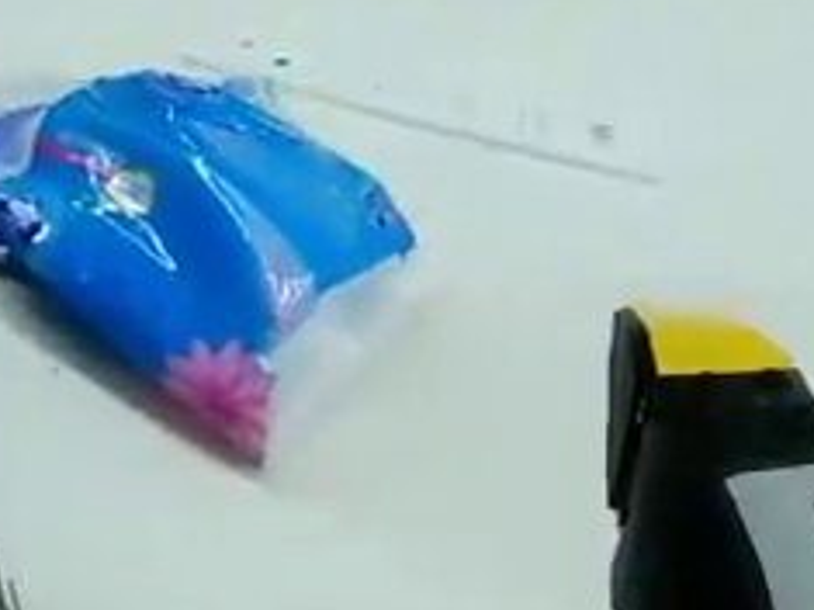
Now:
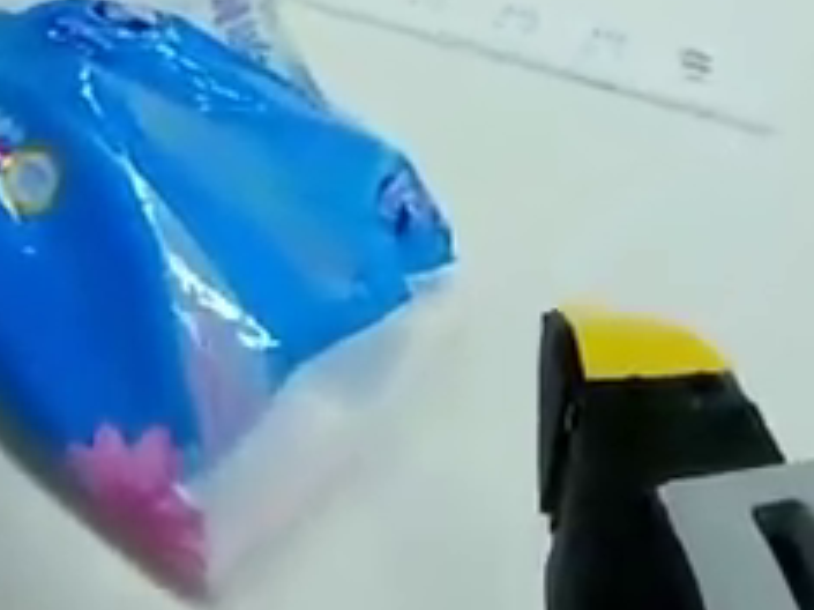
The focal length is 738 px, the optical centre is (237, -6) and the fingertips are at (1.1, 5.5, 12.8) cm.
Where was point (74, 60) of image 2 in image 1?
[161, 112]
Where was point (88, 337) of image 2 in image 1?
[185, 289]
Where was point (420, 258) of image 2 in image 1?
[394, 245]
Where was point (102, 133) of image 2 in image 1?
[190, 158]
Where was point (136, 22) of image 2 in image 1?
[197, 89]
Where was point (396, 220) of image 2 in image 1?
[377, 221]
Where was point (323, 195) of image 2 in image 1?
[336, 196]
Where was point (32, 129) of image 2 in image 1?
[132, 157]
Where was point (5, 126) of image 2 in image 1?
[109, 156]
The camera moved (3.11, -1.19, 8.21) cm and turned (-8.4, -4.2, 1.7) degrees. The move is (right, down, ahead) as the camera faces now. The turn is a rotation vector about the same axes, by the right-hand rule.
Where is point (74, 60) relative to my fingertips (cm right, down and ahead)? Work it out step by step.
Match in image 1: (161, 112)
Lens distortion: small
With the camera's turn undone = (161, 112) rotated by (8.4, 4.2, -1.7) degrees = (218, 4)
Parallax in x = 218 - 74 = 144 px
Pixels from centre = 218 - 237 = -19 px
Depth = (focal length · move right - pixels from centre · move ahead) / parallax = (738 · 3.11 - (-19) · 8.21) / 144 = (2295.18 - (-155.99)) / 144 = 2451.17 / 144 = 17.0 cm
Right of the camera = (x - centre x) · depth / focal length = (74 - 237) · 17.0 / 738 = -3.8 cm
Down from the camera = (y - centre y) · depth / focal length = (60 - (-6)) · 17.0 / 738 = 1.5 cm
Offset = (right, down, depth) - fingertips = (-3.8, 1.5, 17.0) - (1.1, 5.5, 12.8) = (-4.9, -4.0, 4.2) cm
If I closed now, would that point be between the fingertips? no
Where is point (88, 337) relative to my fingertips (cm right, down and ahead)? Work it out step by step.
Match in image 1: (185, 289)
Lens distortion: large, but it mostly cancels out here
With the camera's turn undone = (185, 289) rotated by (8.4, 4.2, -1.7) degrees = (247, 170)
Parallax in y = 170 - 337 = -167 px
Pixels from centre = 170 - (-6) = 176 px
Depth = (focal length · move down - pixels from centre · move ahead) / parallax = (738 · (-1.19) - 176 · 8.21) / (-167) = (-878.22 - 1444.96) / (-167) = -2323.18 / (-167) = 13.9 cm
Right of the camera ≈ -3.1 cm
Down from the camera ≈ 7.1 cm
Offset = (right, down, depth) - fingertips = (-3.1, 7.1, 13.9) - (1.1, 5.5, 12.8) = (-4.2, 1.6, 1.1) cm
If I closed now, would that point be between the fingertips? maybe
